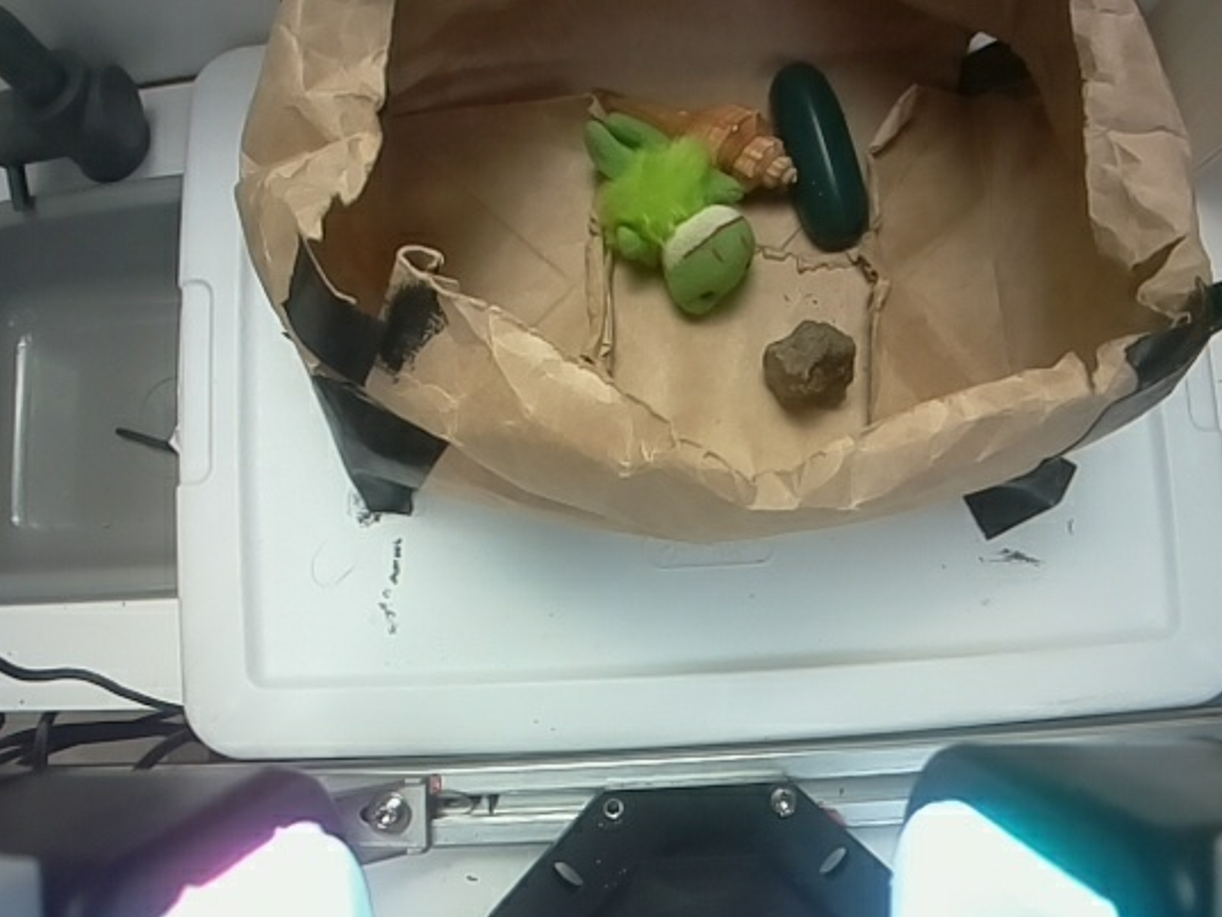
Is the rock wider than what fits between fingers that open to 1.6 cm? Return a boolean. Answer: True
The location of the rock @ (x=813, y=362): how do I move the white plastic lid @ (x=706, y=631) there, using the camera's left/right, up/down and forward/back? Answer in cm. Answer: right by 3.6; up by 9.9; back by 2.0
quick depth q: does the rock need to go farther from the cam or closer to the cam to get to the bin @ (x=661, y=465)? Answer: closer
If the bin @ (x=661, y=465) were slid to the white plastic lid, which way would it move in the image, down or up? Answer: down
